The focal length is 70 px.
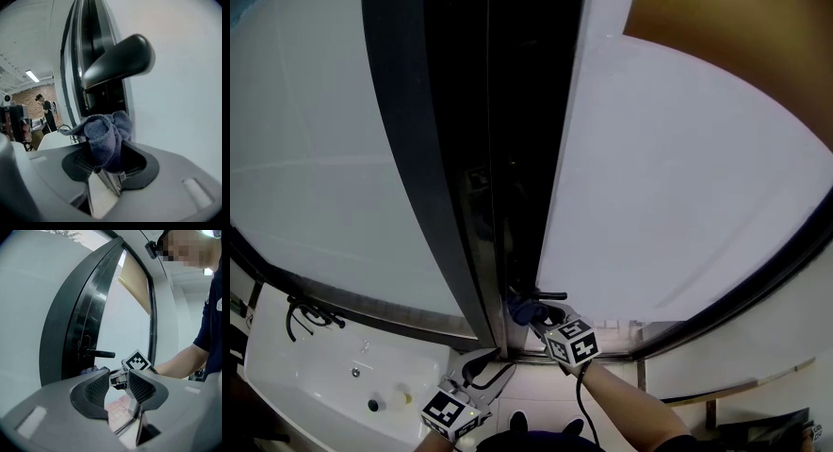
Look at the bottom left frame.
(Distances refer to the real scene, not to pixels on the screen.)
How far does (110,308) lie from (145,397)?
36.5 cm

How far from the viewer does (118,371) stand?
0.210 m

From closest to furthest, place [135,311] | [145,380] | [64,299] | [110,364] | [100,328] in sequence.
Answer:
[145,380]
[64,299]
[100,328]
[110,364]
[135,311]

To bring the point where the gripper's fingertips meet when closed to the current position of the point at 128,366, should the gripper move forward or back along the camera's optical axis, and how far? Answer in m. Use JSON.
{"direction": "forward", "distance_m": 0.073}

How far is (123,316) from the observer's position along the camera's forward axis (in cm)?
39.6

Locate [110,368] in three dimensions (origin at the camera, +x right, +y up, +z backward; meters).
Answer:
(-0.005, -0.147, -0.340)

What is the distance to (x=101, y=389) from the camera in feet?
0.316

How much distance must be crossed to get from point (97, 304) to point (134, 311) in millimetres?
346

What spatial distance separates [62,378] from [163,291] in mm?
1445

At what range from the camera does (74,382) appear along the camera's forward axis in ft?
0.224

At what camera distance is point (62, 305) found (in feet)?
0.468

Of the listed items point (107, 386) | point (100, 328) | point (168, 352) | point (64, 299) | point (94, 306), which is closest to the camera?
point (107, 386)

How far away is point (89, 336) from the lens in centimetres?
24.9

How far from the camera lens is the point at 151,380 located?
0.063 meters

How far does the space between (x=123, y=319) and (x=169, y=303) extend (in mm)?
894

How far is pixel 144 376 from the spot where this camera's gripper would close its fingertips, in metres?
0.042

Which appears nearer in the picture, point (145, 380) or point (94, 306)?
point (145, 380)

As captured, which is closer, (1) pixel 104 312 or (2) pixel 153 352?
(1) pixel 104 312

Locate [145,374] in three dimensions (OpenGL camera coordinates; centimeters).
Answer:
(4.8, -4.9, -8.0)

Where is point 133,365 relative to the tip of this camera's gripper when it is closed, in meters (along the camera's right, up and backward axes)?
(0.047, -0.021, -0.073)

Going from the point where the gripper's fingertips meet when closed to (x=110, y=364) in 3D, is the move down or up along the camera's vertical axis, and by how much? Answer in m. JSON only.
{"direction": "down", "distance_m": 0.073}

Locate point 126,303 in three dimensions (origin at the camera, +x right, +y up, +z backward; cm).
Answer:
(10.7, 26.2, -41.4)

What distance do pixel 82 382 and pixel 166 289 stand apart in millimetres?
1405

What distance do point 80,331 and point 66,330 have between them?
0.044 metres

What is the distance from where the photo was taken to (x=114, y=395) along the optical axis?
358 millimetres

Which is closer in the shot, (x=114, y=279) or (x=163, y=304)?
(x=114, y=279)

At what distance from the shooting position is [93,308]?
0.820 ft
